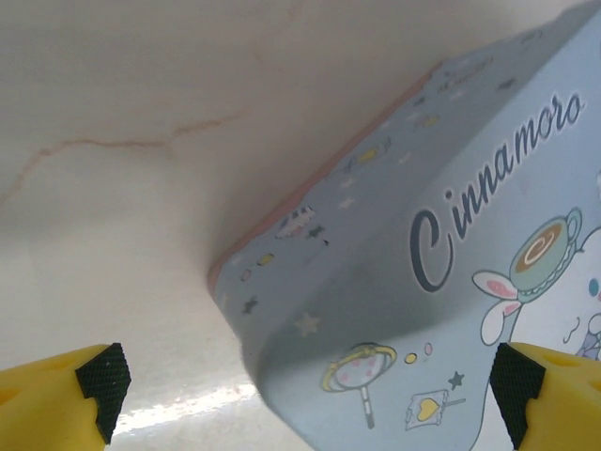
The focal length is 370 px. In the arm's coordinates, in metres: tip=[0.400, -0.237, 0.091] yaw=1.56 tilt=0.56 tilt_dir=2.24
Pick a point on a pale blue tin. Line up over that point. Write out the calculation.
Pale blue tin: at (376, 310)
Going straight down, the gripper lands at: (307, 362)
Gap right in the picture ≈ 0.012 m
Gap up in the picture ≈ 0.015 m
Picture right, in the arm's axes = (cos(yaw), sin(yaw)) = (cos(1.56), sin(1.56)) = (0.011, 1.000)
Picture up, in the arm's axes = (-sin(yaw), cos(yaw)) = (-1.000, 0.011)
Move = gap right × picture right + gap up × picture up = 0.012 × (0.011, 1.000) + 0.015 × (-1.000, 0.011) = (-0.015, 0.012) m
Goal = tip + move = (0.400, -0.237) + (-0.015, 0.012) = (0.385, -0.225) m
Length of the move = √((-0.015)² + 0.012²) = 0.019 m
Lined up before the move (within 0.02 m)? 0.019 < 0.02, so yes
